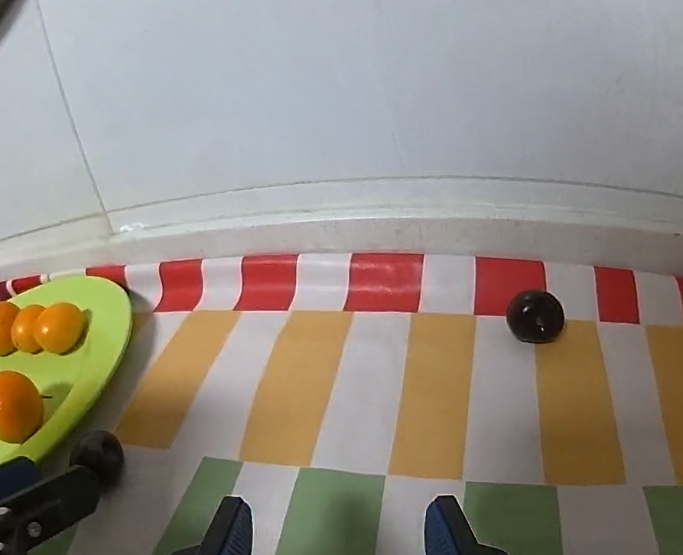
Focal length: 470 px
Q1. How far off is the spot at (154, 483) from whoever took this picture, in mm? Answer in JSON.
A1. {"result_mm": 186}

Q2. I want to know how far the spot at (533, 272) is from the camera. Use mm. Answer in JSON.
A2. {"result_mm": 263}

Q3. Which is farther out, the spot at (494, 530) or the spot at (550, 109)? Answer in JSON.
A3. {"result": "spot at (550, 109)"}

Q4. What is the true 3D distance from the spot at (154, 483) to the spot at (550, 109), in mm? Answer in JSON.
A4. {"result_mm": 280}

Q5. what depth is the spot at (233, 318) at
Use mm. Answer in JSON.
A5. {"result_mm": 284}

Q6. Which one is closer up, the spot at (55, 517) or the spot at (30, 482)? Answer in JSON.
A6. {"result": "spot at (55, 517)"}

